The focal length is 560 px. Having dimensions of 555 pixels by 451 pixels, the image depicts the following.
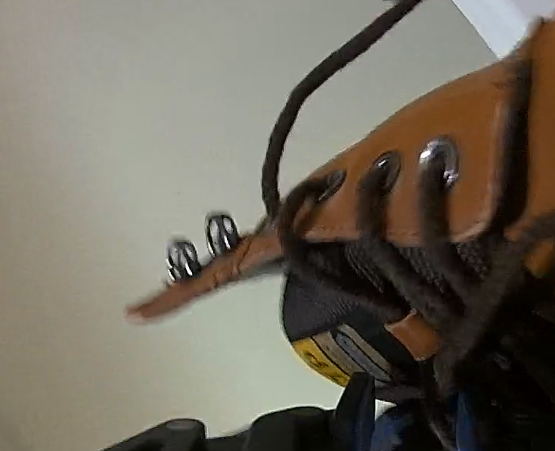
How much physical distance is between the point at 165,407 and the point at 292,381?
446 millimetres

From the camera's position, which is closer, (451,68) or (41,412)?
(451,68)

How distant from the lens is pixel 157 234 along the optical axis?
1662 millimetres

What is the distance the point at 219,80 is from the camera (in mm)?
1560

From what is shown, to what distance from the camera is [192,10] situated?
60.47 inches

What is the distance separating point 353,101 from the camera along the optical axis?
1500 millimetres

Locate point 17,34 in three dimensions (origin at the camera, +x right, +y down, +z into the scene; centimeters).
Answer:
(-86.8, -60.7, 161.9)

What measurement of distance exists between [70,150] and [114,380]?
2.417 feet

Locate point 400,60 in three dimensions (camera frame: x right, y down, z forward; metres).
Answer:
(0.318, -0.451, 1.464)

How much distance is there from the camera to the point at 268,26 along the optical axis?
151.5 cm

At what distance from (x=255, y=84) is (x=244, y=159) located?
8.28 inches

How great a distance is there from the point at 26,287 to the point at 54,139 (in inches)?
19.41

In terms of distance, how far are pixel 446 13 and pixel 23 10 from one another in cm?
130.2

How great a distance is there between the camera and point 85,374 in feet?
5.869

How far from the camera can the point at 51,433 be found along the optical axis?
1868mm

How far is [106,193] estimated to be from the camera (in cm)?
166.4

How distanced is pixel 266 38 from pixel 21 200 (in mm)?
923

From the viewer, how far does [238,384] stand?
1684mm

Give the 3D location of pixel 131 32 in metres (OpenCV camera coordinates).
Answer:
(-0.453, -0.563, 1.570)
